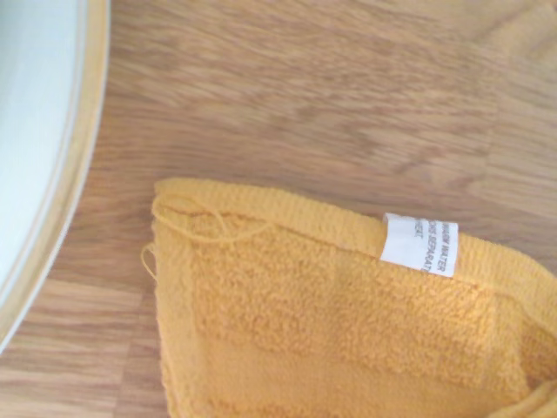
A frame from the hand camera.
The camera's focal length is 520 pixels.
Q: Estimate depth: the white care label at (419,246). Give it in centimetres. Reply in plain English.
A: I'd estimate 15.3 centimeters.
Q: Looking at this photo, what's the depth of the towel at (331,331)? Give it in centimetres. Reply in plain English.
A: About 15.0 centimeters.
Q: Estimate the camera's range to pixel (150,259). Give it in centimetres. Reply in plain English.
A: Roughly 14.0 centimeters from the viewpoint.
